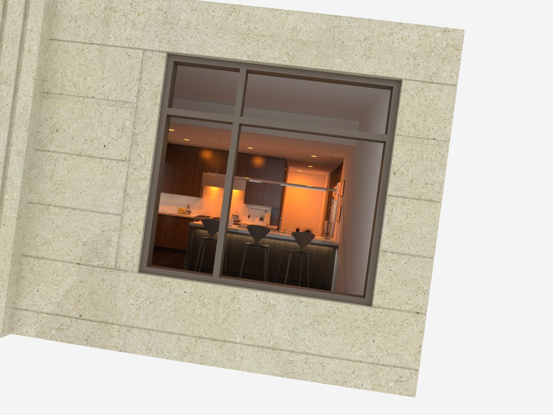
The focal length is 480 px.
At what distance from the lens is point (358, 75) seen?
465 centimetres

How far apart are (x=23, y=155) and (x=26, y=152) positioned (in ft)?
0.13

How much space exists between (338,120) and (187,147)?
4.87m

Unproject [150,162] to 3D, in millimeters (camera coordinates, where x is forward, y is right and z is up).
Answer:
(4734, -1241, 446)

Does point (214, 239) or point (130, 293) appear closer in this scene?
point (130, 293)

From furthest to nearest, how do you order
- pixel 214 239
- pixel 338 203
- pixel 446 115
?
pixel 338 203 > pixel 214 239 > pixel 446 115

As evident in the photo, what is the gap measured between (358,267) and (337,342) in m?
1.39

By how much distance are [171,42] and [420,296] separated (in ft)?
11.3

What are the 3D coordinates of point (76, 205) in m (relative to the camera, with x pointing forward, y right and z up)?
(4.77, -1.99, 0.02)

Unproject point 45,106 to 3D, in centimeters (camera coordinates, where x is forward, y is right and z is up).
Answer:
(480, -232, 101)

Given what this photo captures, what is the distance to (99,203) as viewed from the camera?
475cm

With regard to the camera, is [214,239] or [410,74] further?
[214,239]

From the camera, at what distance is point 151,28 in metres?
4.71

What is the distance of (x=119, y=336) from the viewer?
472 cm

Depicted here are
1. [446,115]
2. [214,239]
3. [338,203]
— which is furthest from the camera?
[338,203]

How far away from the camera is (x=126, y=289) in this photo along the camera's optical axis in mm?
4720

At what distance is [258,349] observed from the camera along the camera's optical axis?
4625 millimetres

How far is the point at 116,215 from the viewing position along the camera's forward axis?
4743mm

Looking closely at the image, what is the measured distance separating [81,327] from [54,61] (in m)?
2.67

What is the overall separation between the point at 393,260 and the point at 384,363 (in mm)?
986

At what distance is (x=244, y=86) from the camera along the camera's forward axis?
15.5ft

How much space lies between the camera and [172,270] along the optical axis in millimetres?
4782

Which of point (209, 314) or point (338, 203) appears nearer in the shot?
point (209, 314)
